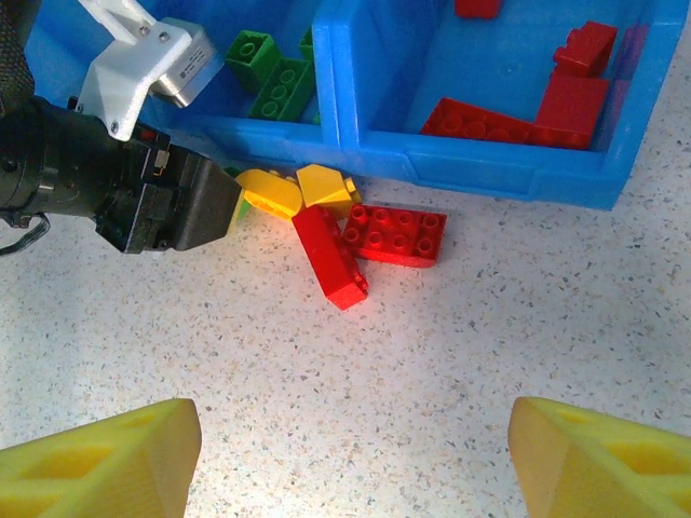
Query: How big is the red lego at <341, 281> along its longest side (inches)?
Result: 2.7 inches
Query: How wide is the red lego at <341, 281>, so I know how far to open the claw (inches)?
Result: 1.0 inches
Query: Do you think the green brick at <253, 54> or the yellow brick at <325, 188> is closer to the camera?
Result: the yellow brick
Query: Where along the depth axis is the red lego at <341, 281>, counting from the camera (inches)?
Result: 9.9 inches
